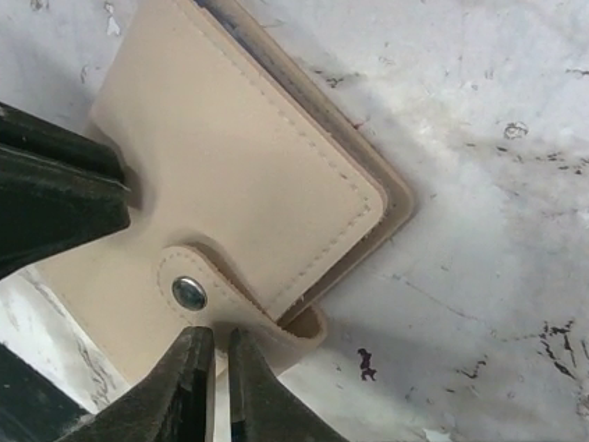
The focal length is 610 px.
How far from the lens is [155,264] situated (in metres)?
0.156

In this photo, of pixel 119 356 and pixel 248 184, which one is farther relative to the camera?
pixel 119 356

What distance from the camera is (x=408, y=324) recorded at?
0.476 ft

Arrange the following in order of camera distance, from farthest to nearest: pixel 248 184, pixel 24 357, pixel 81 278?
pixel 24 357 → pixel 81 278 → pixel 248 184

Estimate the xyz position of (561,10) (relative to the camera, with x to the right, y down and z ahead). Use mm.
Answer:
(46, -36, 111)

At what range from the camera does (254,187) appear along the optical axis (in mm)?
135

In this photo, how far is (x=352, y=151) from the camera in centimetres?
13.6

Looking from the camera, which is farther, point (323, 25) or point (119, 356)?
point (119, 356)

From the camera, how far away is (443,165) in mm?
129

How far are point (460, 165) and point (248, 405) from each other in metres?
0.067

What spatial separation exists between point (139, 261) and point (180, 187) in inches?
1.09

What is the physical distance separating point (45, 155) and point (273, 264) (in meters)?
0.059

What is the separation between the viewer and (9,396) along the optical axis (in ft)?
0.855

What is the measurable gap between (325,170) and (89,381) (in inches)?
5.76

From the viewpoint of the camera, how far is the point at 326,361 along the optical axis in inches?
6.34

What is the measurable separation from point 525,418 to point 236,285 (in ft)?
0.238

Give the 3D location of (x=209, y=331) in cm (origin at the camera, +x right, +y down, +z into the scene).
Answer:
(-2.1, 2.6, 14.3)

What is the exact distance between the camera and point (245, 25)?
0.140 meters

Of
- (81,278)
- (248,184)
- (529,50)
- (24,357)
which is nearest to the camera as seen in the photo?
(529,50)

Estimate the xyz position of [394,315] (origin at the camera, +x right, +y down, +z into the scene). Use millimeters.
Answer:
(24, 23, 146)

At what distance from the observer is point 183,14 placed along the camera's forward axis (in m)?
0.132

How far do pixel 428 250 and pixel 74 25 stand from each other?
0.376ft

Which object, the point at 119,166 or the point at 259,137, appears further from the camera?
the point at 119,166
